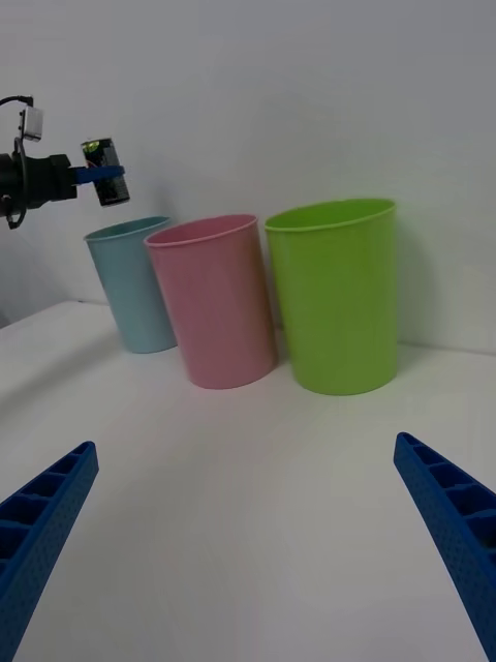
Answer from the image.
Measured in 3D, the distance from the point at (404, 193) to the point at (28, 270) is 44.9 inches.
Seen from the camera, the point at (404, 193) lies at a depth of 19.1 inches.
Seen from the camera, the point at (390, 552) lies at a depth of 12.9 inches.
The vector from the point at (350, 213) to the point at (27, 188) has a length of 16.6 inches.
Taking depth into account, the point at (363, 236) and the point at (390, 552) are 11.5 inches apart.
